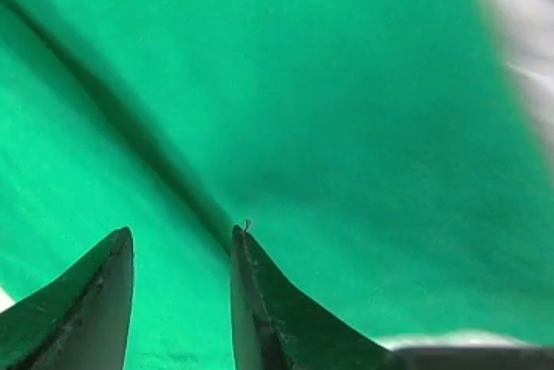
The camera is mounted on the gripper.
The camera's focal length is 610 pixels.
**Question:** what's the forward distance to the green cloth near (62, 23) from the fingertips along the gripper's pointing direction
Give it in m.
**Answer:** The along-axis distance from the fingertips to the green cloth works out to 0.042 m.

**Question:** Compared with the jaws, is the green cloth on the left or the right?
**Answer:** To bring the tool in line with the green cloth, nudge it left.

